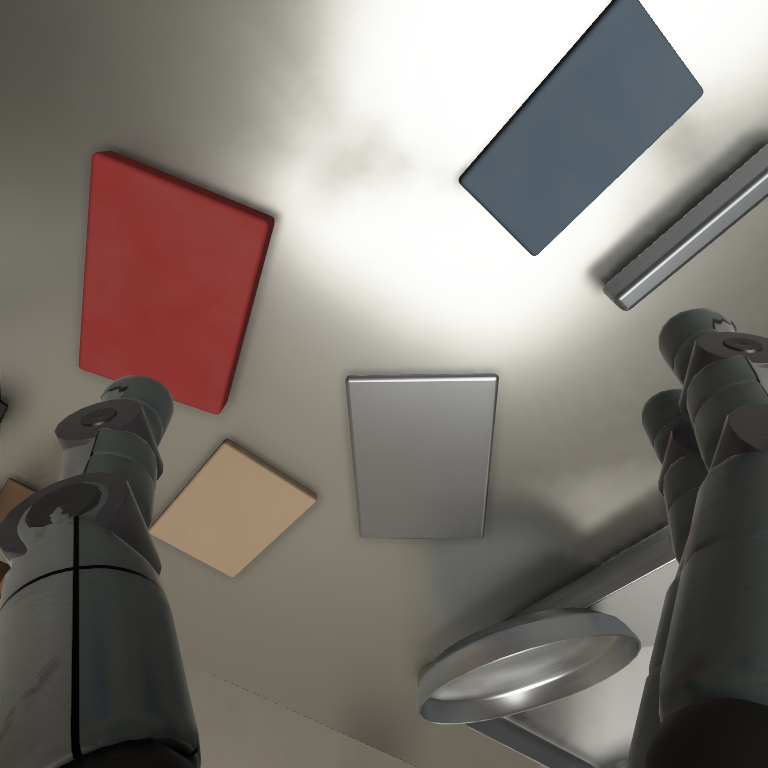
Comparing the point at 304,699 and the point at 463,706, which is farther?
the point at 304,699

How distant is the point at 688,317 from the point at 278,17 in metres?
0.269

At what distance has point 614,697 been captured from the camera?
573mm

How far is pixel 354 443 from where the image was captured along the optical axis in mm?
388

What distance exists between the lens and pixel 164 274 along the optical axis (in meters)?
0.307

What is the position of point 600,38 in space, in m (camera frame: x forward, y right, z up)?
(0.239, 0.113, 0.180)

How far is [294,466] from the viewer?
0.414 metres

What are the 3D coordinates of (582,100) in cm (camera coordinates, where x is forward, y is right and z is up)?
(25.3, 11.0, 15.6)

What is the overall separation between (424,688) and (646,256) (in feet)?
1.340

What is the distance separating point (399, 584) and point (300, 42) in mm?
471

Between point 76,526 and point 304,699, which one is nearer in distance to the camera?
point 76,526

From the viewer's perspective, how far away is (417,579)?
19.04 inches

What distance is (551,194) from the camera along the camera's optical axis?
278 millimetres

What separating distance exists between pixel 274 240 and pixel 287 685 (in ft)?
1.875

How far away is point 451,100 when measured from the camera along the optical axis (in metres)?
0.270

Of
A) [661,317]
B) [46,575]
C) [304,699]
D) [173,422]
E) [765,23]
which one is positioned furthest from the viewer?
[304,699]

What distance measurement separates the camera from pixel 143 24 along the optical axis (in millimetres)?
258

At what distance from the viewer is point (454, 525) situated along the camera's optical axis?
0.431 meters

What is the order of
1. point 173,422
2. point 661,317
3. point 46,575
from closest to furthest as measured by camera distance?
point 46,575, point 661,317, point 173,422

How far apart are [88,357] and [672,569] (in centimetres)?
55.6

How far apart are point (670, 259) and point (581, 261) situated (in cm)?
5.4

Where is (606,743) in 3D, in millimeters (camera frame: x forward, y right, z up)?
(631, 306, -494)
